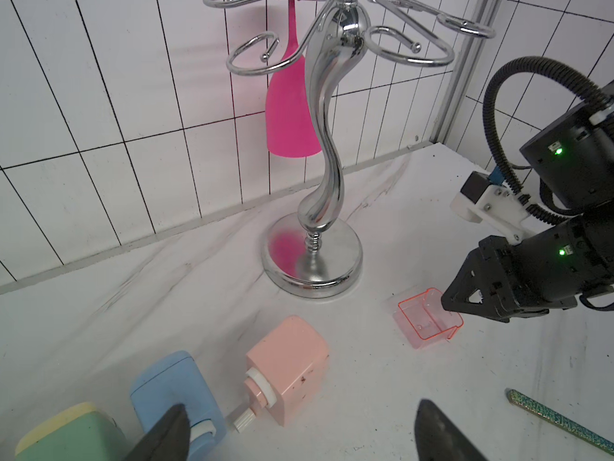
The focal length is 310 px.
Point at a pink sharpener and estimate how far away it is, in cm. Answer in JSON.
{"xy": [288, 359], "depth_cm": 26.6}
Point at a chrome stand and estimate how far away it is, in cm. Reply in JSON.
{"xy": [312, 255], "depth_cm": 42.7}
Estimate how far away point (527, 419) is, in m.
0.318
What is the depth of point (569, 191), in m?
0.213
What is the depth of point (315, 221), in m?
0.397
